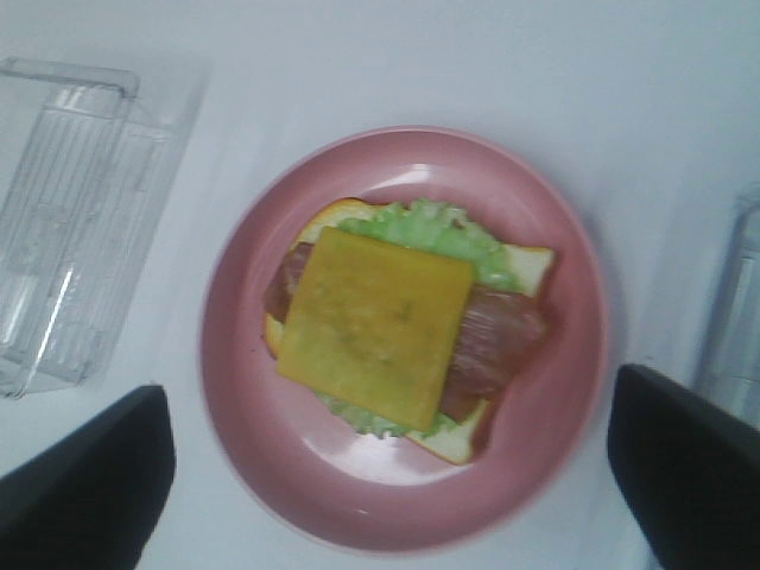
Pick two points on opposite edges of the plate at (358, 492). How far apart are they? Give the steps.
Actual size ≈ 20.3 cm
Edges: (202, 339), (607, 339)
Size in the image = 607 - 202 = 405 px
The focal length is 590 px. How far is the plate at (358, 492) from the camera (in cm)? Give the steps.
Distance from the camera = focal length · actual size / size in the image = 590 · 20.3 / 405 = 29.6 cm
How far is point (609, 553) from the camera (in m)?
0.27
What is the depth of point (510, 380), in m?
0.26
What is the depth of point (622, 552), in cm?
27.0
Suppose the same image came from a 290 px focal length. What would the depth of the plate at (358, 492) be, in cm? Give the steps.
Distance from the camera = focal length · actual size / size in the image = 290 · 20.3 / 405 = 14.5 cm
